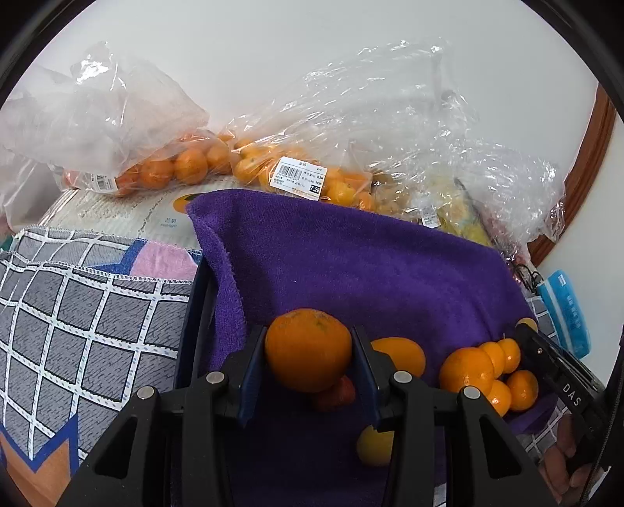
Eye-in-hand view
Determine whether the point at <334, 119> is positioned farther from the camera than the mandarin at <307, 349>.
yep
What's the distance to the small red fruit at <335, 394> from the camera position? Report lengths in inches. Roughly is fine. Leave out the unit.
4
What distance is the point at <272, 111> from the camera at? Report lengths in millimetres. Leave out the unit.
221
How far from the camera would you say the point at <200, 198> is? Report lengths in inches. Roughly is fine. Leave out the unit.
6
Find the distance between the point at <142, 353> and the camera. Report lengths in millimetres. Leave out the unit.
110
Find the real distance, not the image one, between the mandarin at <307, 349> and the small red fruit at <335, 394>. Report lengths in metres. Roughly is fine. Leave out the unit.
0.04
